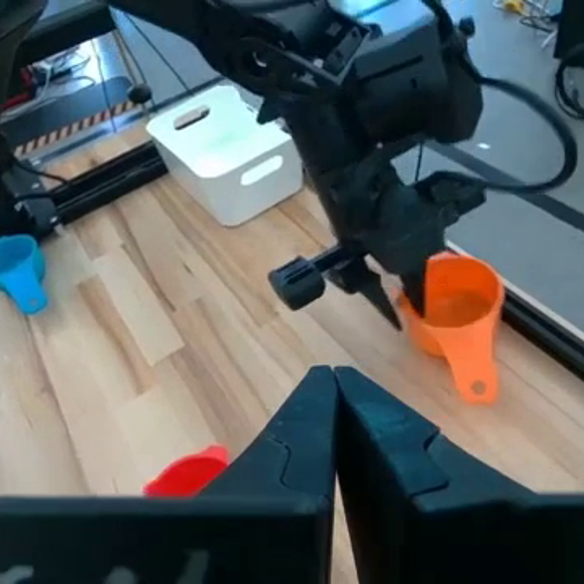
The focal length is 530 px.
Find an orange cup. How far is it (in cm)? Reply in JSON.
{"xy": [456, 331], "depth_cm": 40.7}
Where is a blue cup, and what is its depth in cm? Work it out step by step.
Location: (12, 265)
Edges: (5, 291), (40, 248)
Apparent span = √((40 - 5)² + (291 - 248)²) = 55 px
Actual span ≈ 6.7 cm
Depth = focal length · actual span / apparent span = 530 · 6.7 / 55 = 64.6 cm
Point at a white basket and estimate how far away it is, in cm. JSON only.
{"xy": [214, 151], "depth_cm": 72.8}
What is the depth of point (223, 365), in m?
0.511
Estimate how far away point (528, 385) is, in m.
0.436
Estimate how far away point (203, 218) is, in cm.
67.6
